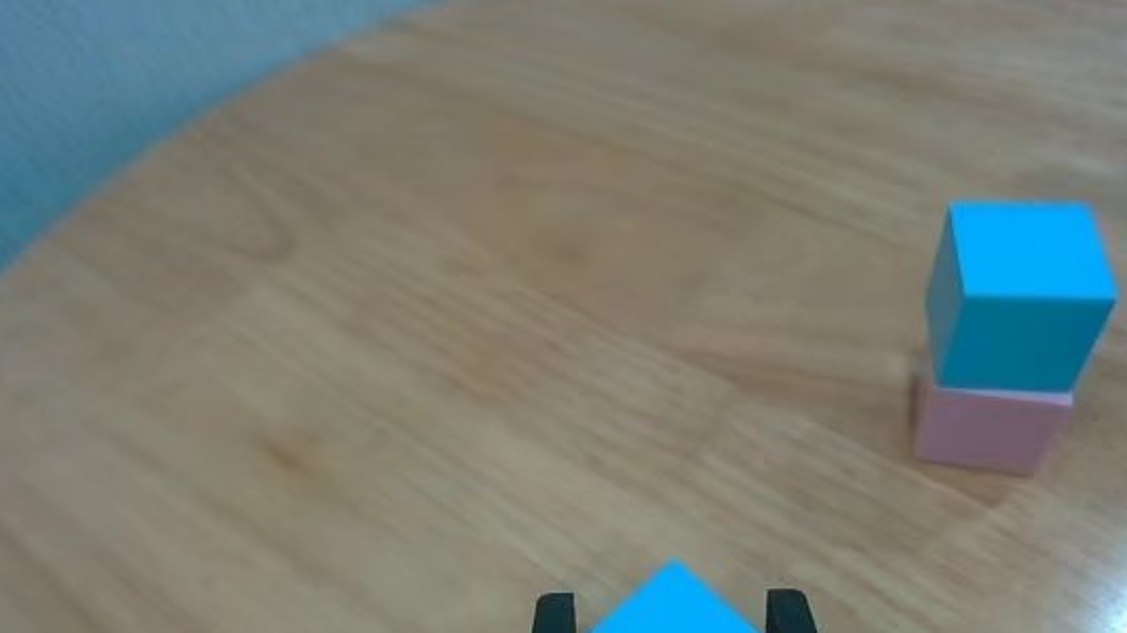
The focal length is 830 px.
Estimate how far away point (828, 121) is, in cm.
31.1
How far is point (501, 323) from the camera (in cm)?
26.1
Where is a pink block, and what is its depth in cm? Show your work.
Pixel: (1001, 431)
Edges: (917, 418), (1053, 434)
Size in pixels = sqrt((1053 - 917)^2 + (434 - 418)^2) = 137 px
True size: about 3.1 cm
Distance from the camera = focal length * true size / size in pixels = 830 * 3.1 / 137 = 18.8 cm
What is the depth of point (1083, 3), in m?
0.345
